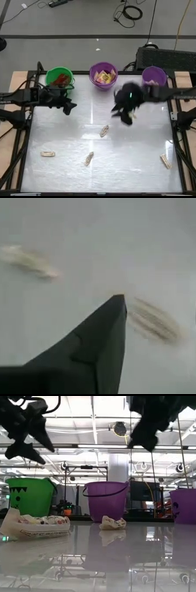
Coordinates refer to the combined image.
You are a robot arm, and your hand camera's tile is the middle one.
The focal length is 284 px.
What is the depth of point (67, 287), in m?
0.344
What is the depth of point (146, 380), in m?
0.280
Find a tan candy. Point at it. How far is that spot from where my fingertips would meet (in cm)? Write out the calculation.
Where the fingertips would meet: pixel (162, 307), depth ≈ 10.9 cm
Tan candy: pixel (154, 319), depth ≈ 30.1 cm
Ahead = object depth − fingertip depth = 30.1 − 10.9 = 19.2 cm
Right of the fingertips ≈ 1.1 cm
Down from the fingertips ≈ 4.5 cm
Distance = √(ahead² + right² + down²) = √(19.2² + 1.1² + 4.5²) = 19.8 cm
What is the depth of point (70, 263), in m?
0.357
